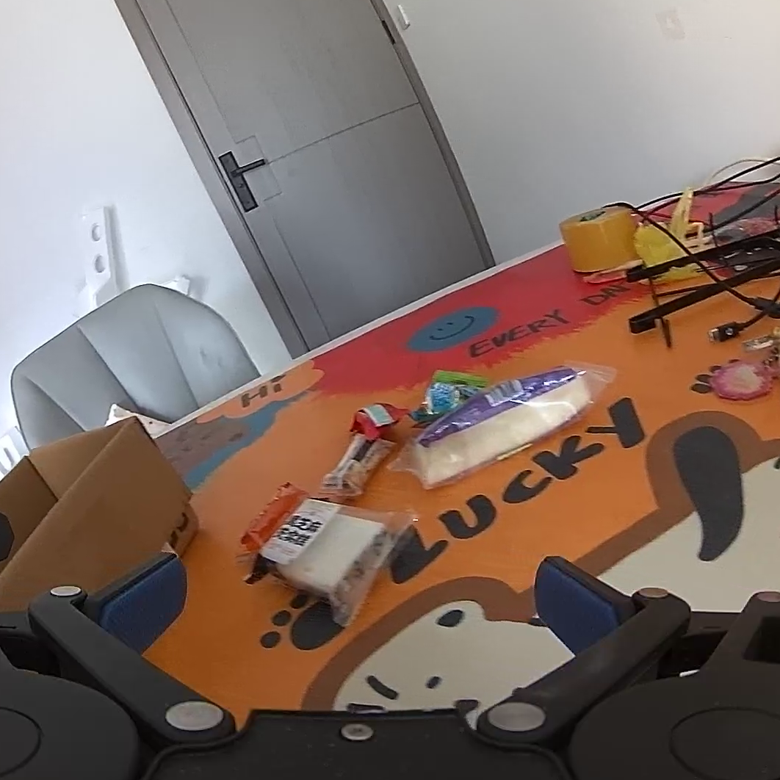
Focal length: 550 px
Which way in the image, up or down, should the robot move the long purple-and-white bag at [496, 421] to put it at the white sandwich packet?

down

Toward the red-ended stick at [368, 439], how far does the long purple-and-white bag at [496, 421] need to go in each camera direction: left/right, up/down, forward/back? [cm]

7.3 cm to the left; 1.2 cm down; 6.4 cm forward

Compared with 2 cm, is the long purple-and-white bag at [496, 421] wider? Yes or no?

yes

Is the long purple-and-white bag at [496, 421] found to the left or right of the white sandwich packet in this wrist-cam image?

right

